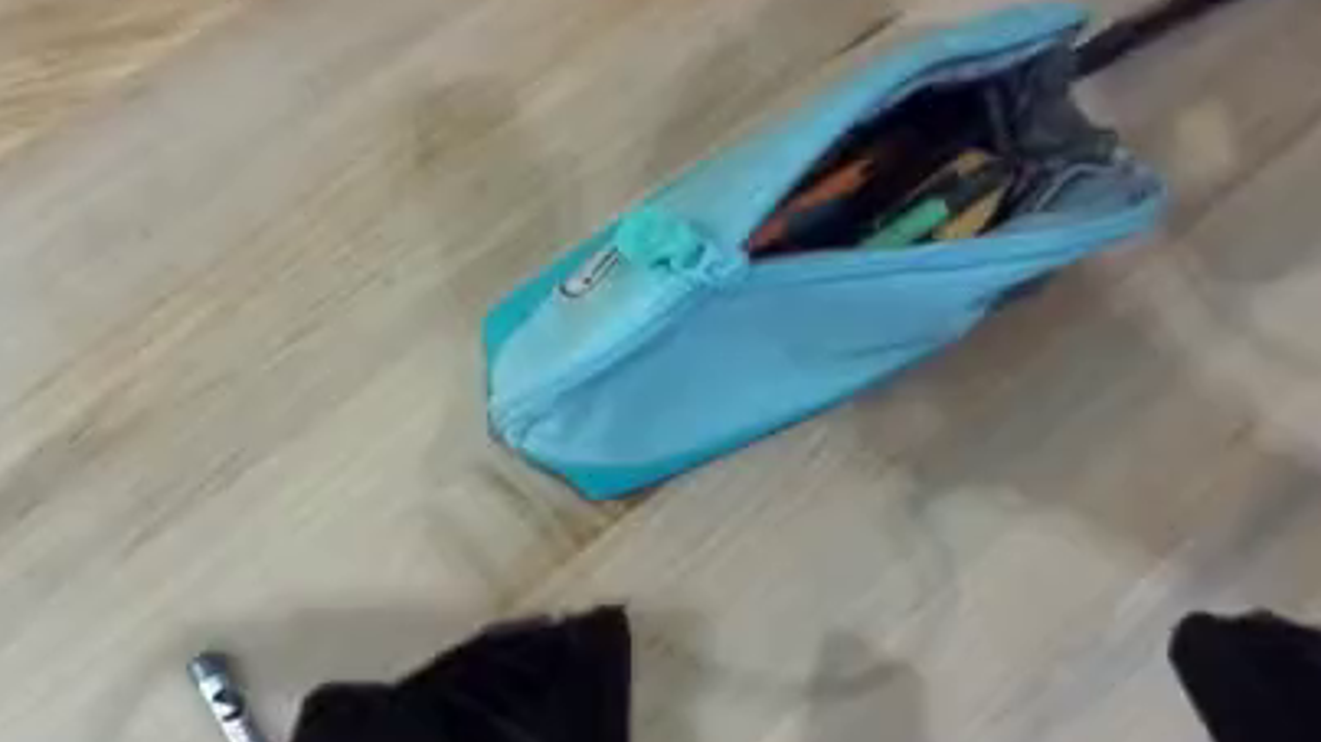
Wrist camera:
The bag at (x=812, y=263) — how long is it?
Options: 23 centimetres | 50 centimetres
23 centimetres
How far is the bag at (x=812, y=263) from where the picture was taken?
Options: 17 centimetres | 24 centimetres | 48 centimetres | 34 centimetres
34 centimetres
